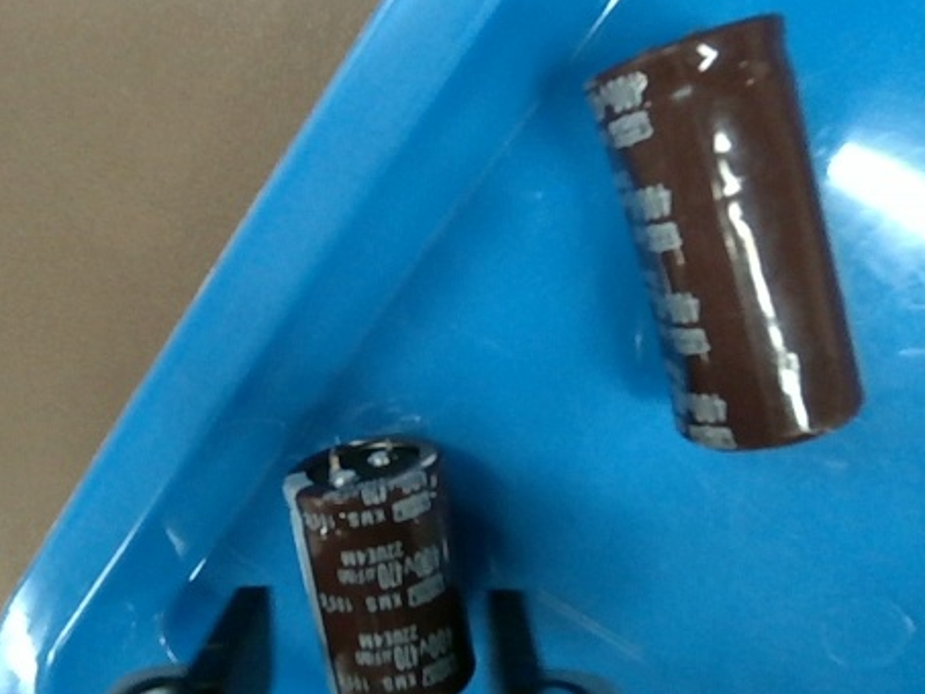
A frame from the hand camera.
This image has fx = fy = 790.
1. To move the longer capacitor located at <721, 231> away from the middle of the image, do I slide it left or right?
right
2. Camera's view: is rightward or leftward the way to push the short brown capacitor located at <380, 578> so it ends up touching the longer capacitor located at <721, 231>?
rightward
